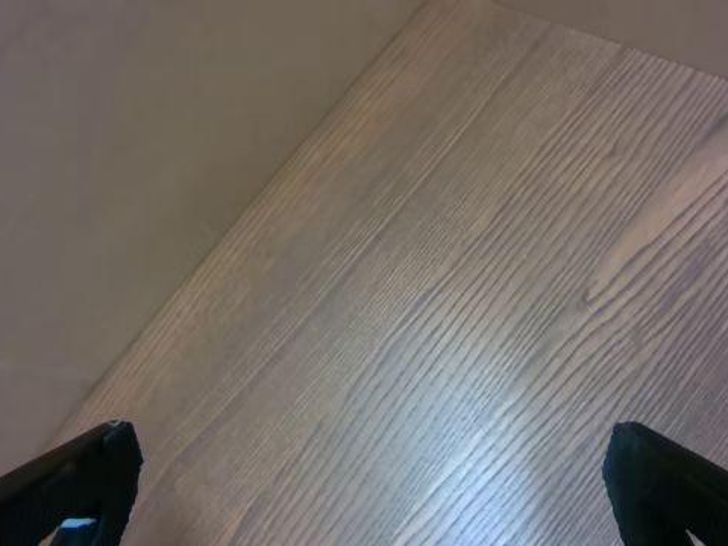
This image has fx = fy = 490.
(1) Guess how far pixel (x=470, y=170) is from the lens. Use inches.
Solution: Roughly 20.4 inches.
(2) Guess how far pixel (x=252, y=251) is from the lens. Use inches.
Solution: Roughly 22.9 inches.
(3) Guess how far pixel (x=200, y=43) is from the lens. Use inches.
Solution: Roughly 17.9 inches.
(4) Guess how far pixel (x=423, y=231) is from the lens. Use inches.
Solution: Roughly 20.2 inches.
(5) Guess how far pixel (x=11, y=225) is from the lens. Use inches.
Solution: Roughly 16.9 inches.
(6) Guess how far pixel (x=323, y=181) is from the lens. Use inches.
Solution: Roughly 22.8 inches.
